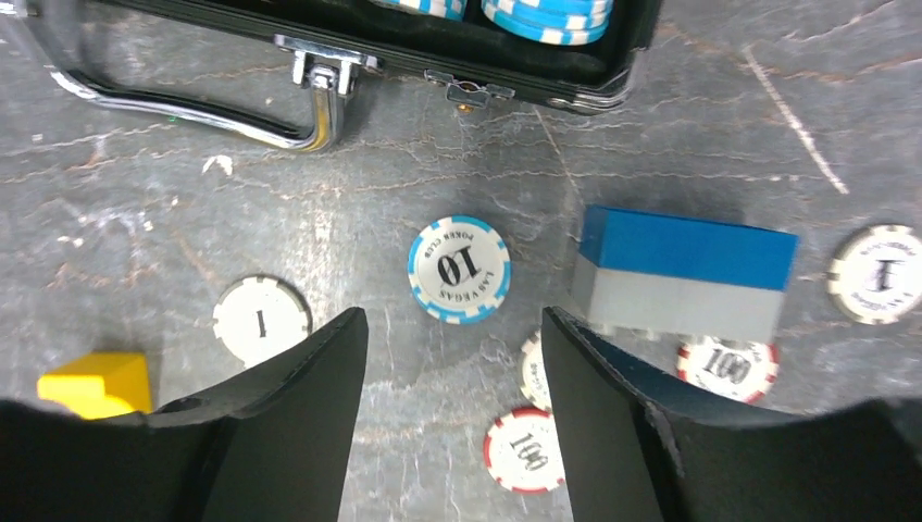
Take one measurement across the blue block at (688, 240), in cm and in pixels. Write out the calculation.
Actual size ≈ 1.9 cm
Edges: (684, 277), (692, 219)
Size in pixels = √((692 − 684)² + (277 − 219)²) = 59 px
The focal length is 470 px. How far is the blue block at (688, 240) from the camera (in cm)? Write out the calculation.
Distance = focal length × actual size ÷ size in pixels = 470 × 1.9 ÷ 59 = 15.1 cm
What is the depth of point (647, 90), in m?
0.175
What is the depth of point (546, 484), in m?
0.204
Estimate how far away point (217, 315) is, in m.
0.195
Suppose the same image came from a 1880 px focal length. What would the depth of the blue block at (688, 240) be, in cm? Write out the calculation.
Distance = focal length × actual size ÷ size in pixels = 1880 × 1.9 ÷ 59 = 60.5 cm
